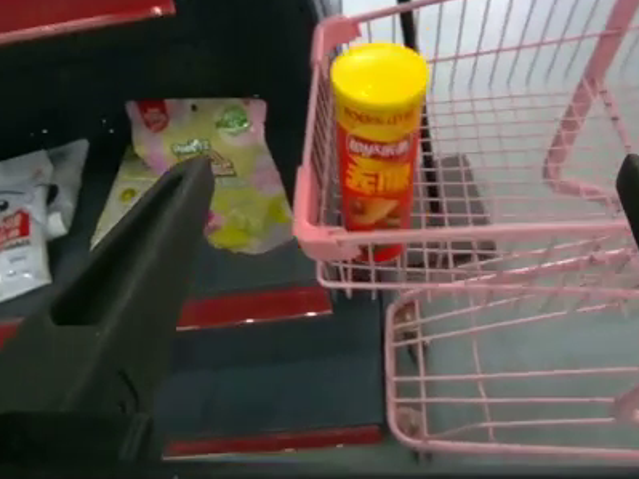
Someone behind the camera is looking at the yellow lid. Which way should they turn their head to see the white packet at column 2, row 188, right or left?
A. left
B. right
Answer: A
After a 180-degree roll of the camera about its lens axis, is the yellow lid pictured to the left or right of the white packet at column 2, row 188?
A. left
B. right
Answer: A
Would the white packet at column 2, row 188 need a longer hook than the yellow lid to pull it in to the camera?
A. yes
B. no
Answer: A
